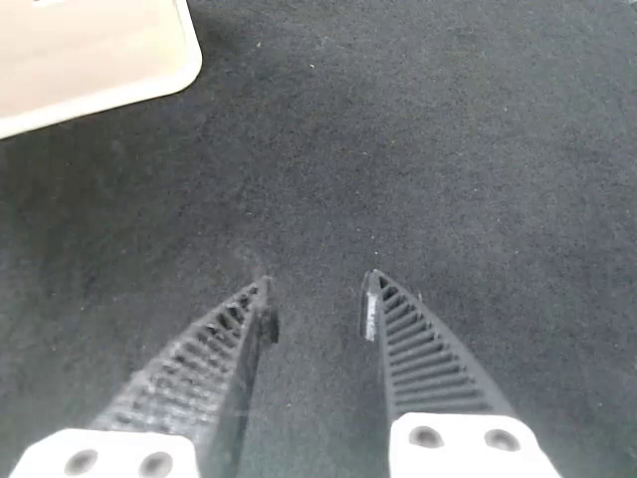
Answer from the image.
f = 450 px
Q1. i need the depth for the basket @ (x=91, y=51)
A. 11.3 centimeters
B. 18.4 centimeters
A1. B

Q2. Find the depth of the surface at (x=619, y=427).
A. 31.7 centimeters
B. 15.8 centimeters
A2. B

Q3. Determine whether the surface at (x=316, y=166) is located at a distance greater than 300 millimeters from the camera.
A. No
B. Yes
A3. A

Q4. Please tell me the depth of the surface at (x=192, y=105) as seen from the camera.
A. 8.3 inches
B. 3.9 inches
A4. A

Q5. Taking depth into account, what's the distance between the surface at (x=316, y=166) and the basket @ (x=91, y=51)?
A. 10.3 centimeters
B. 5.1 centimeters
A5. A

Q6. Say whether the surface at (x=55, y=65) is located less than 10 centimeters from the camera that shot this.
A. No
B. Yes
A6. A

